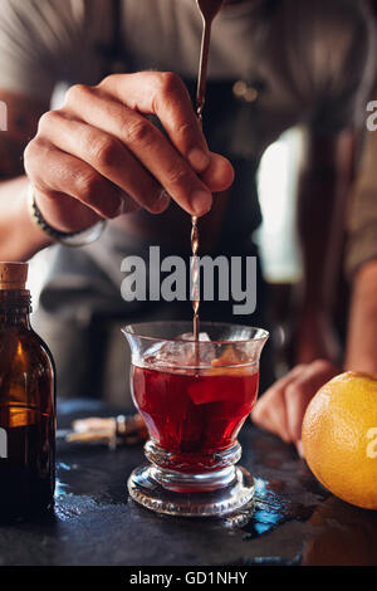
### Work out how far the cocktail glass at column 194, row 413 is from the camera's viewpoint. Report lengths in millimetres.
around 422 millimetres

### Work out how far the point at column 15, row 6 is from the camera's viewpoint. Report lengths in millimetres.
around 447 millimetres

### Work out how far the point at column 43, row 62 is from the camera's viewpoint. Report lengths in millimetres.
around 480 millimetres

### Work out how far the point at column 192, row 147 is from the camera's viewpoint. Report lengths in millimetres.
around 415 millimetres

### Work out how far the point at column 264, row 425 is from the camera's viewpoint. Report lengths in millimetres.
around 548 millimetres

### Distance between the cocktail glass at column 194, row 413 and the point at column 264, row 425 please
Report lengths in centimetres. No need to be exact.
around 14 centimetres

